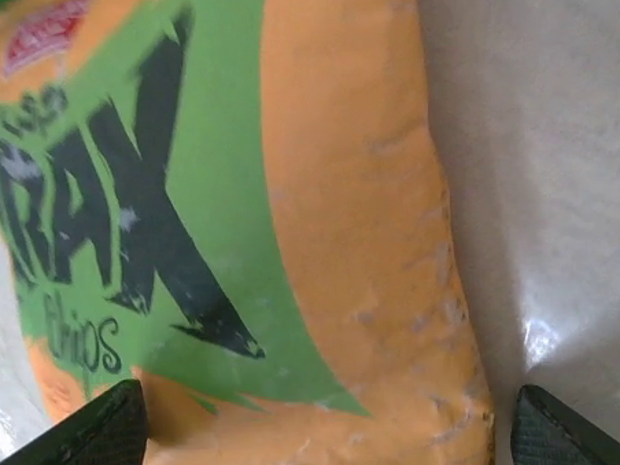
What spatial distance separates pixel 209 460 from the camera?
3.68 inches

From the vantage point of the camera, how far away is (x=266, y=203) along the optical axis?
7.3 cm

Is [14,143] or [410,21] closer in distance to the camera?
[410,21]

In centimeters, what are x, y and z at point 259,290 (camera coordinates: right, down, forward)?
(-0.7, 0.8, 7.8)

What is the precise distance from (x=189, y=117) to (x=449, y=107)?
4.0 centimetres

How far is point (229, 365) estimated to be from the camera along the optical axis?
85mm

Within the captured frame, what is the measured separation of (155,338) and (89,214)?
1.00 inches

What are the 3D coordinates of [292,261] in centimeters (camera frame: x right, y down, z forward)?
(-0.2, 0.4, 7.4)

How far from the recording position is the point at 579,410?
3.52 inches

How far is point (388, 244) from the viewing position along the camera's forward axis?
0.073m

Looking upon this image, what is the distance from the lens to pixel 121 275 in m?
0.094

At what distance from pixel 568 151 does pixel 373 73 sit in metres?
0.032

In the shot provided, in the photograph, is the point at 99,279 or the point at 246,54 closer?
the point at 246,54

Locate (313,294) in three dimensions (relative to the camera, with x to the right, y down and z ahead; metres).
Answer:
(0.001, 0.009, 0.076)

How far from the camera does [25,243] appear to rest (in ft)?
0.390

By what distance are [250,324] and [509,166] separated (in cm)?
4.6

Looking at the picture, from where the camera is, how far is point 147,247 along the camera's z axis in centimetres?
8.8

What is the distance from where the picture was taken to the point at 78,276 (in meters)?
0.105

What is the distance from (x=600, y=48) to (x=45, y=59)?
94 millimetres

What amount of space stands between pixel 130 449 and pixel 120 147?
0.049 m

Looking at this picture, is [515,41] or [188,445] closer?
[515,41]
